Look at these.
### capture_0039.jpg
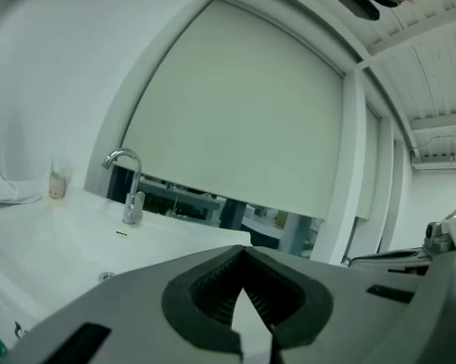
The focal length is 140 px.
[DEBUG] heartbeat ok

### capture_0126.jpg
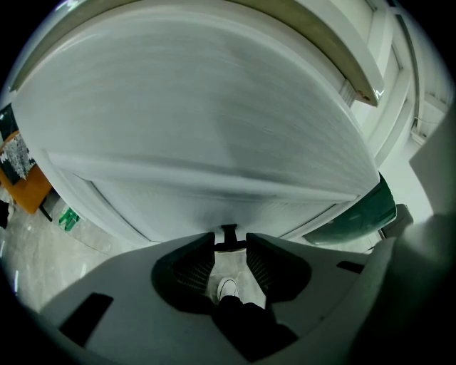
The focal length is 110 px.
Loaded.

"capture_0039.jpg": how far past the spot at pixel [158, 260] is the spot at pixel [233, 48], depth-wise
0.317 m
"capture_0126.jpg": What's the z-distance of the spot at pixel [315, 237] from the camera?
0.715 m
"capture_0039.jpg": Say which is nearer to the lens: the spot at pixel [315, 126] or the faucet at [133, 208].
the faucet at [133, 208]
